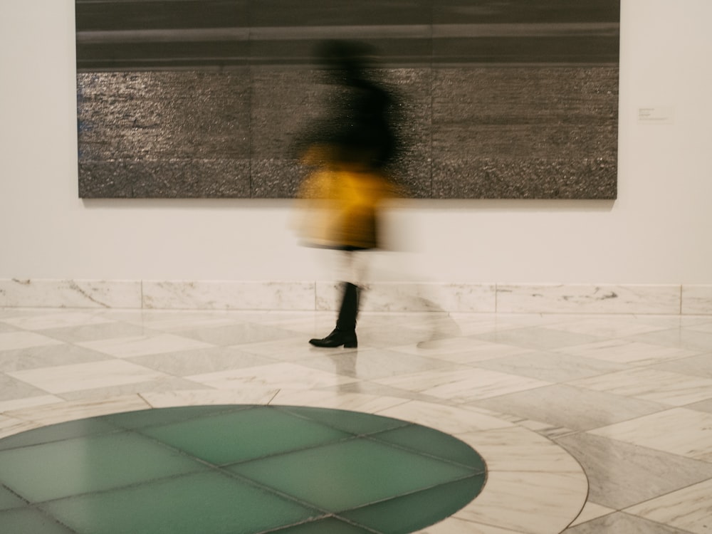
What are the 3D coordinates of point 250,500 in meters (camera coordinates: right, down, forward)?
(-0.33, 0.73, 2.75)

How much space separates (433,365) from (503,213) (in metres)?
2.56

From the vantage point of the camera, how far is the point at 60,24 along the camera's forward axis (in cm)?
753

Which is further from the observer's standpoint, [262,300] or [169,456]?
[262,300]

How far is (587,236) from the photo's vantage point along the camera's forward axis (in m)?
7.25

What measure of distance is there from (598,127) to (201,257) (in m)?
3.49

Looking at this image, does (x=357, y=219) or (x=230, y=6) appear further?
(x=230, y=6)

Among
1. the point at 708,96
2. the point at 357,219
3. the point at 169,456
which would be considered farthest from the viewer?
the point at 708,96

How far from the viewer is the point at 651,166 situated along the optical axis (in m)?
7.20

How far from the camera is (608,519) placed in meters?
2.61

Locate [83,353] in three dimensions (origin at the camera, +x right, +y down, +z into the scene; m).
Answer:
(-1.70, 0.54, 5.47)

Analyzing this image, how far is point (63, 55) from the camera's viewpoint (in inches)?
297

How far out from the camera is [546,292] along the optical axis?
725 centimetres

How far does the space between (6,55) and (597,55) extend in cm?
500

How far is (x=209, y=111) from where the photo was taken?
24.4 ft

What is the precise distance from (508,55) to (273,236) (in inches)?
96.8

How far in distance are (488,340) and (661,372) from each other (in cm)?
135

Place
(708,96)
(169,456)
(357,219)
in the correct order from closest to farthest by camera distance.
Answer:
(169,456) → (357,219) → (708,96)

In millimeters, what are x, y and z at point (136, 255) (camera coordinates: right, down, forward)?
(-1893, -95, 7562)

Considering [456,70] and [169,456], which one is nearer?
[169,456]

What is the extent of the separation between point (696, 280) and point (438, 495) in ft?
16.8

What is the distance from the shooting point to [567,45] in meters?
7.18

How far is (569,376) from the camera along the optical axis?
477 centimetres
